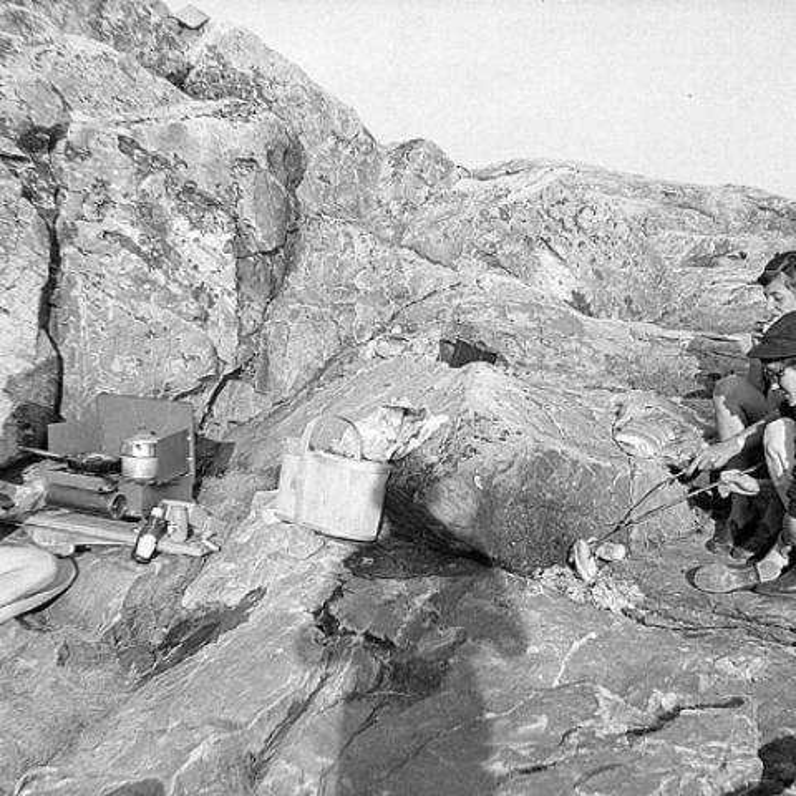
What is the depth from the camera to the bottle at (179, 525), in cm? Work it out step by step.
Edges: (179, 503), (179, 542)
Real span across the line of sight ≈ 26.2 cm
Apparent span = 542 - 503 = 39 px
Focal length ≈ 760 px
Distance = focal length · real span / apparent span = 760 · 26.2 / 39 = 510.6 cm
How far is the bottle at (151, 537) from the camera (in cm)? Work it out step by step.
Edges: (163, 504), (138, 563)
Real span across the line of sight ≈ 41.5 cm
Apparent span = √((163 - 138)² + (563 - 504)²) = 64 px
Distance = focal length · real span / apparent span = 760 · 41.5 / 64 = 492.8 cm
